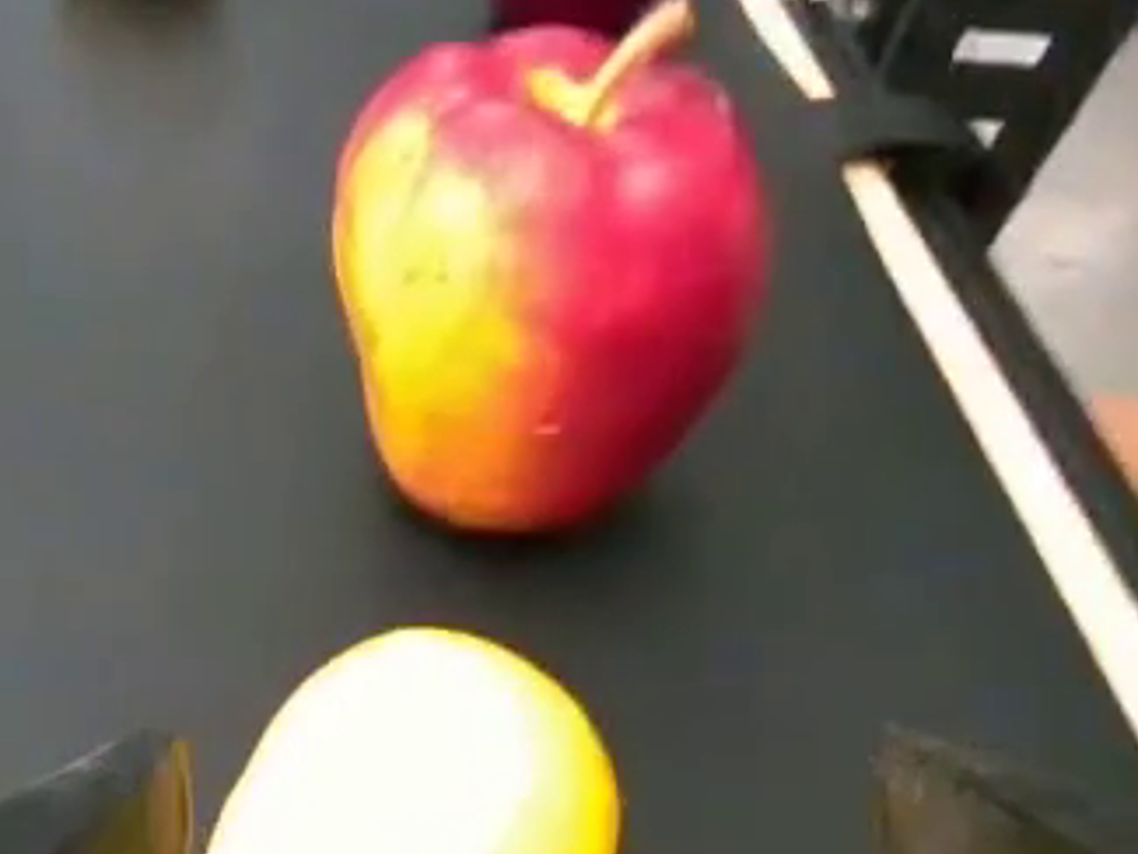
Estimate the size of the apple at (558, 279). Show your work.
True size ≈ 8.2 cm
Edges: (507, 32), (606, 505)
Size in pixels = √((606 − 507)² + (505 − 32)²) = 483 px
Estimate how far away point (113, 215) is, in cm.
27.5
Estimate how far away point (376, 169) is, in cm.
18.1
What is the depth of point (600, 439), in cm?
19.0
